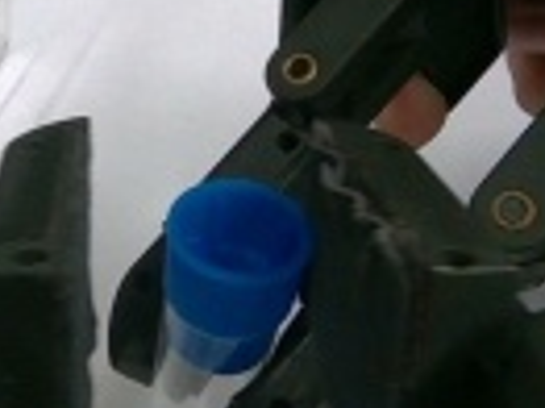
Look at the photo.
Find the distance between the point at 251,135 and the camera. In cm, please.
14.0 cm

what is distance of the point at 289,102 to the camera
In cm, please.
13.5 cm

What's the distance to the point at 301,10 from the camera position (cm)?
14.7 cm

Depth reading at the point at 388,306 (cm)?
7.9 cm

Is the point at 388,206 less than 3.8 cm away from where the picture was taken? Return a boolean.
false

